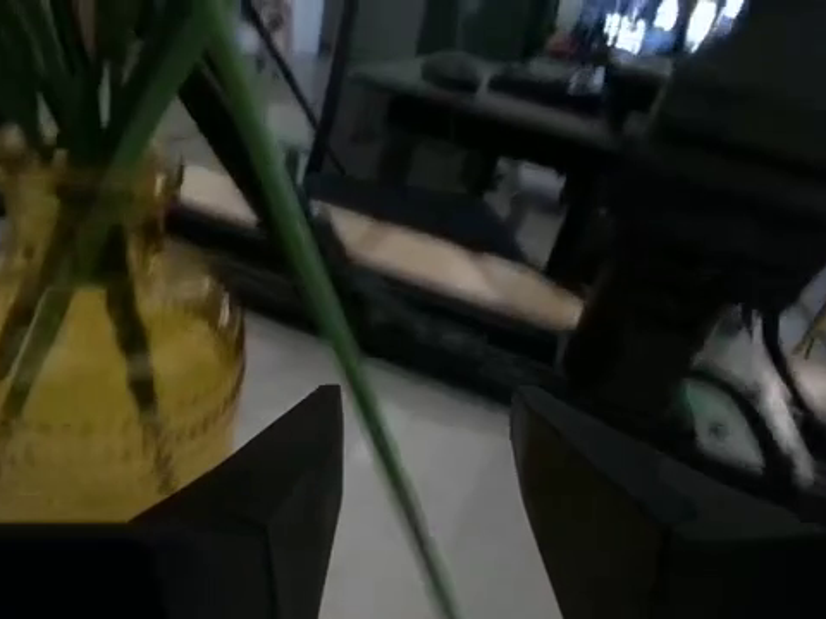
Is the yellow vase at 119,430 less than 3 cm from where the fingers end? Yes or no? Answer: no
